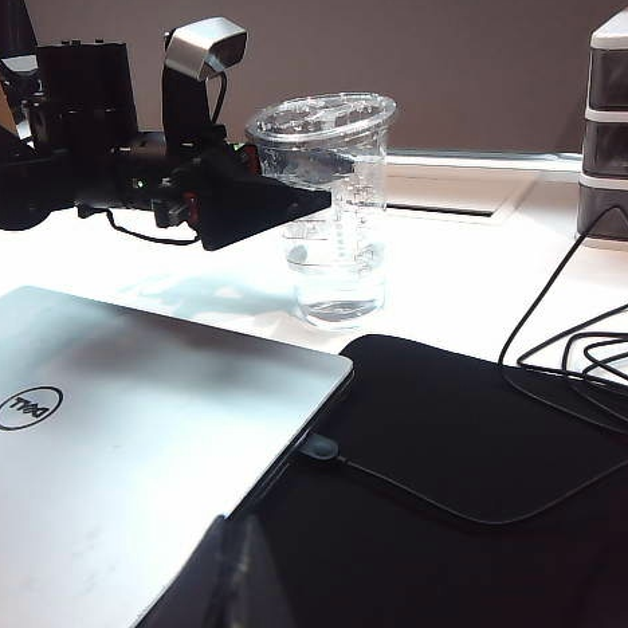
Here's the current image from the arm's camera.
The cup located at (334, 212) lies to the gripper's right.
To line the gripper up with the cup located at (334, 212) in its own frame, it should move 28 mm right and 71 mm down.
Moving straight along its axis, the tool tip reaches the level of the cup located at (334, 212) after 299 mm.
